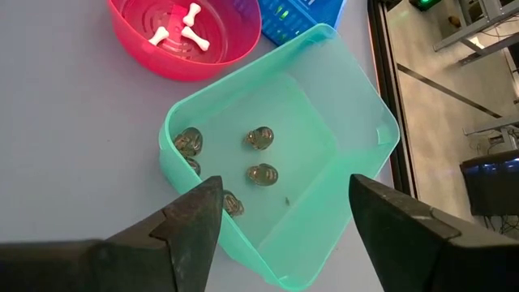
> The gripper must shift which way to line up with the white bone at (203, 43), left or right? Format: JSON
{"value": "left"}
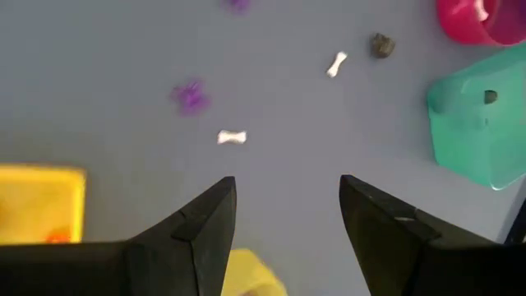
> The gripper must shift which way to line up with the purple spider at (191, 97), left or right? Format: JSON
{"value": "left"}
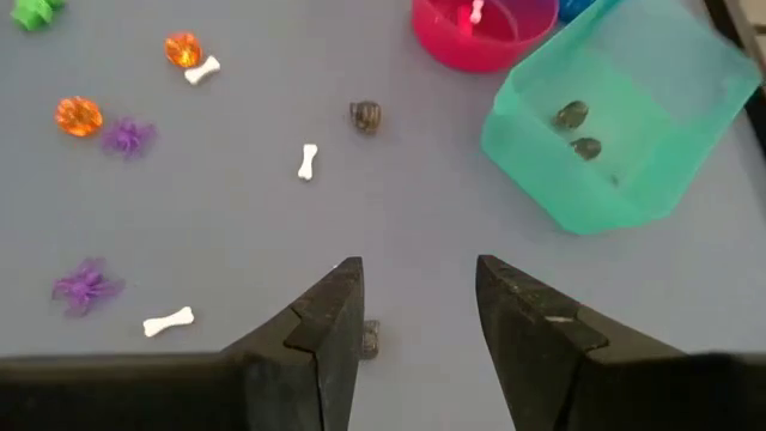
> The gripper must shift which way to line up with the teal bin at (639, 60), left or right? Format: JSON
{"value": "right"}
